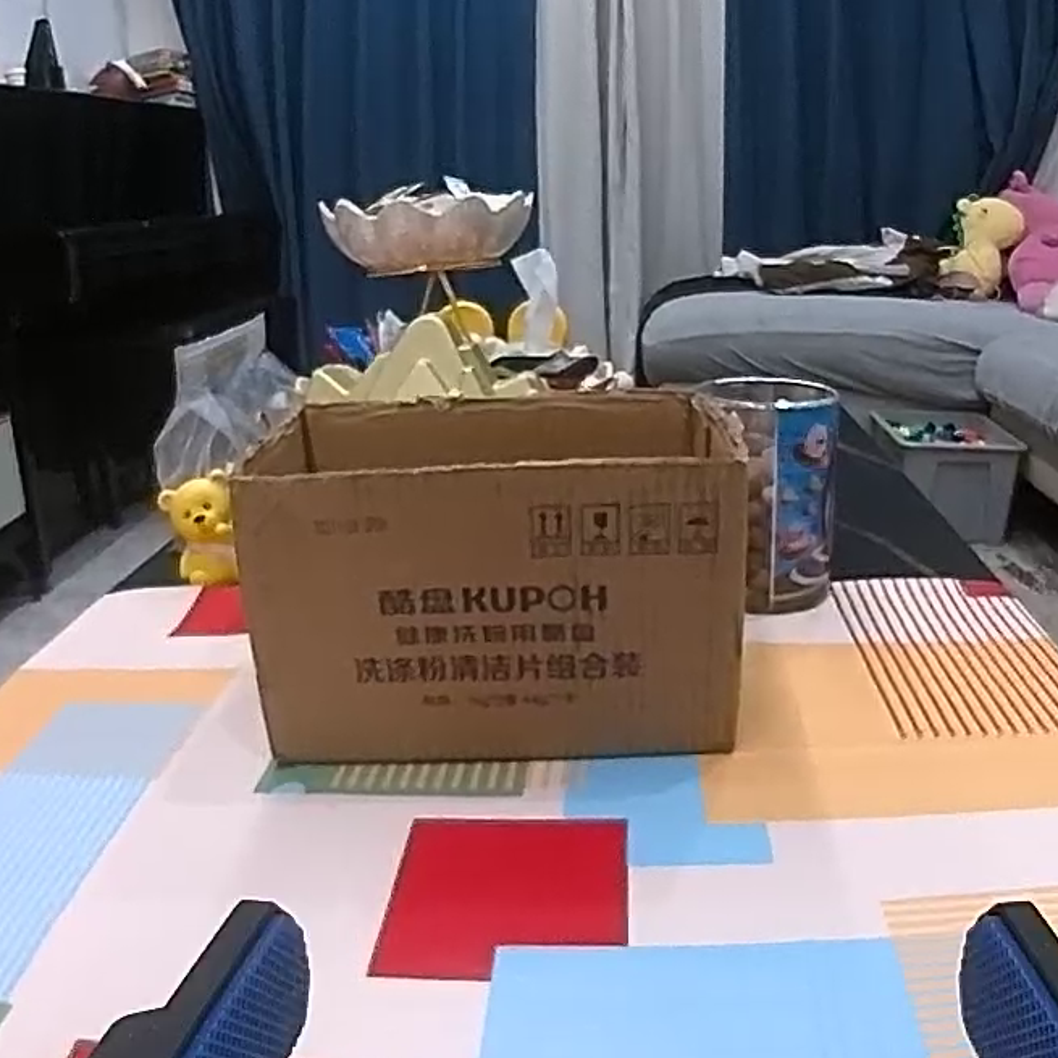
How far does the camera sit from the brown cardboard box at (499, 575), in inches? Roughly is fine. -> About 17 inches
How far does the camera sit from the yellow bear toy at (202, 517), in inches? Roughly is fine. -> About 27 inches
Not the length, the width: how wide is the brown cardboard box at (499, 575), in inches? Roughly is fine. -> About 9 inches
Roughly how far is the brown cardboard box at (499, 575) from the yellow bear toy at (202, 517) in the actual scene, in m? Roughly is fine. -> About 0.37 metres
